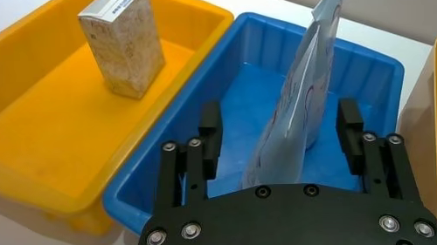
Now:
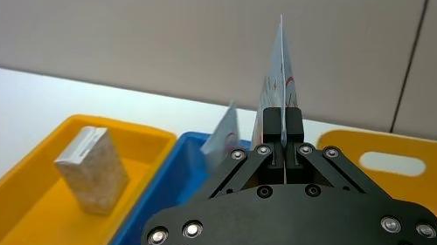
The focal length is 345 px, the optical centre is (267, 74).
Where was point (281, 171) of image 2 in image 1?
moved
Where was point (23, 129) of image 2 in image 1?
out of view
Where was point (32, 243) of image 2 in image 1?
[46, 117]
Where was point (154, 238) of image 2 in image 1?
on the gripper
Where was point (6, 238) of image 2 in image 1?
[14, 106]
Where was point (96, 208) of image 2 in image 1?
[127, 88]
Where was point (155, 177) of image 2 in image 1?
[207, 59]
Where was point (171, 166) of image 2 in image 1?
[227, 49]
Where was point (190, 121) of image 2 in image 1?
[240, 10]
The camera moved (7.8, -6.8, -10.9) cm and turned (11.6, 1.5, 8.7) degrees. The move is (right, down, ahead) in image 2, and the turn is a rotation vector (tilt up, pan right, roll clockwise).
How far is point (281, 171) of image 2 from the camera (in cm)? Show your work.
In image 1: it moved, so can't triangulate
Estimated depth ~ 15.1 cm
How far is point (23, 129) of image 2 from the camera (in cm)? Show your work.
In image 1: out of view, so can't triangulate
Estimated depth ~ 58.3 cm
